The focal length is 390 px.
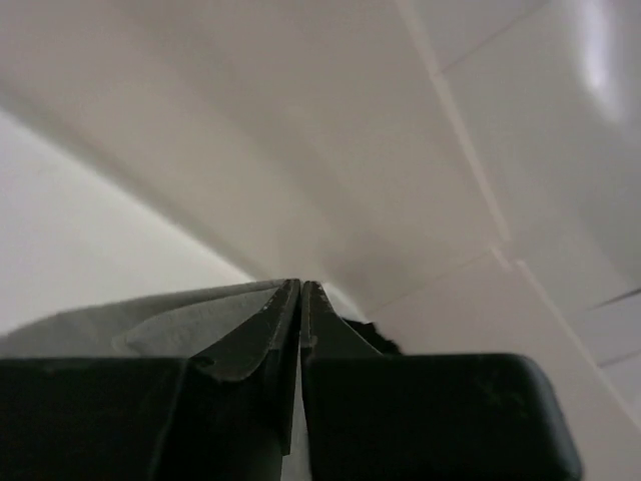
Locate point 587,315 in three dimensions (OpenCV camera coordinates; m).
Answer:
(0.713, 0.179, 1.004)

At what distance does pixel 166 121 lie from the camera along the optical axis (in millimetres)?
620

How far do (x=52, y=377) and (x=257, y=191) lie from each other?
72.9cm

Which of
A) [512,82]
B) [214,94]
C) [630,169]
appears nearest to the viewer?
[214,94]

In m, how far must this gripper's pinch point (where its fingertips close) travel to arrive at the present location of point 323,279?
0.837

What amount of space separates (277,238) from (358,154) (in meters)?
0.261

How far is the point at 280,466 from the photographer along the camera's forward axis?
83 millimetres

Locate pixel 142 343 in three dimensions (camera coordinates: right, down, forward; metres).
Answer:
(-0.104, 0.059, 0.238)

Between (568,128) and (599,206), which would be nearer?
(568,128)

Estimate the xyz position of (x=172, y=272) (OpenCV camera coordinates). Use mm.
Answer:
(-228, 42, 632)

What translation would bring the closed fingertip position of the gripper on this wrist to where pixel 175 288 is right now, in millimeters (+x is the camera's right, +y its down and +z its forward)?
(-213, 50, 469)

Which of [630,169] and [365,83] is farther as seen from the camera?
[630,169]

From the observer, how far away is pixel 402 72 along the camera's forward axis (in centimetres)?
60.3

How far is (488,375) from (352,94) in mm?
640

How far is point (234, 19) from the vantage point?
1.703ft

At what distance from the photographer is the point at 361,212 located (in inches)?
32.17

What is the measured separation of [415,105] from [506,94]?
0.163 m

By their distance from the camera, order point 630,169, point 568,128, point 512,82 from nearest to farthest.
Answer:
point 512,82 → point 568,128 → point 630,169

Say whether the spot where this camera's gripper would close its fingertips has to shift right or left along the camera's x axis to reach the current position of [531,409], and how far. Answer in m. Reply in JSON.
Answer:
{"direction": "right", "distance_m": 0.022}

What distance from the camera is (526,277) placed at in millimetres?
952

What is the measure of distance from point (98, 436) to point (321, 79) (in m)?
0.626

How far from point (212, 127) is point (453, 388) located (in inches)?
26.03

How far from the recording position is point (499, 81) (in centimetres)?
64.2

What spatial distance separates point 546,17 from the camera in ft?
1.902

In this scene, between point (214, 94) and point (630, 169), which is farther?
point (630, 169)

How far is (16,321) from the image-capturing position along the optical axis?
15.48 inches

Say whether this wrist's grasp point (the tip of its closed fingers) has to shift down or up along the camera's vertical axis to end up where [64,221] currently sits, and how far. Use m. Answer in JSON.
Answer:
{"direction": "up", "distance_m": 0.048}
